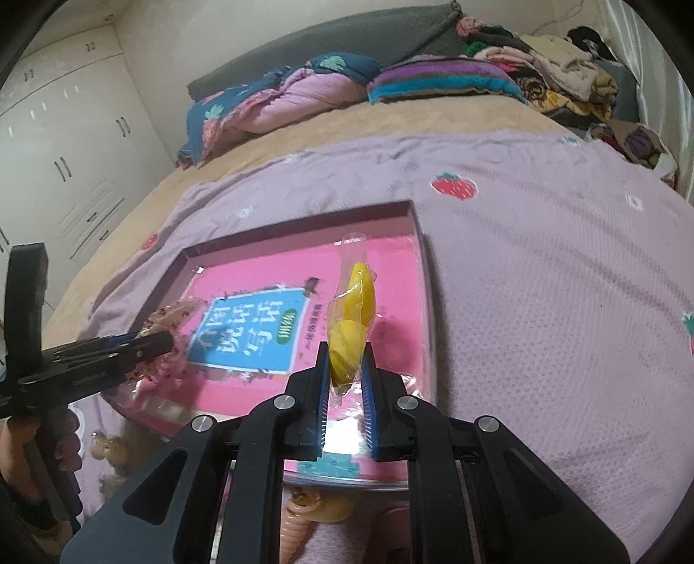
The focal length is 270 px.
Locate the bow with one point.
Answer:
[178,315]

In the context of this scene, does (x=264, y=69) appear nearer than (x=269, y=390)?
No

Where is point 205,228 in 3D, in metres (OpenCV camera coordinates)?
(-0.237, -0.097, 0.405)

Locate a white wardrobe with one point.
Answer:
(65,152)

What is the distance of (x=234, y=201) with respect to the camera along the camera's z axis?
1.466 ft

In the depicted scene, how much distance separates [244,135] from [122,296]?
3.424 feet

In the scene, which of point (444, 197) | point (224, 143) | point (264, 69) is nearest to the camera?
point (444, 197)

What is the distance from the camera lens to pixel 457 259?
21.0 centimetres

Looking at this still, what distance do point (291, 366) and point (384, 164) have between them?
1.097 ft

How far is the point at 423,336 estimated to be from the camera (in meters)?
0.17

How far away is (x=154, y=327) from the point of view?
18.6cm

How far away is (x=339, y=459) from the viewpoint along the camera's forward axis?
5.28 inches

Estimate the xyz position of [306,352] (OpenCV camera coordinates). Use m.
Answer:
(-0.028, 0.051, 0.195)

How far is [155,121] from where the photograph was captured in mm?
1853

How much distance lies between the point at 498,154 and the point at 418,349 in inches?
13.88

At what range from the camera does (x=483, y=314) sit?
0.17 metres

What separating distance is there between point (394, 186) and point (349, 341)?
268mm

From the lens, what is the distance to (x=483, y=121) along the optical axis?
0.49 metres

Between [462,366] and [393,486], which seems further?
[462,366]
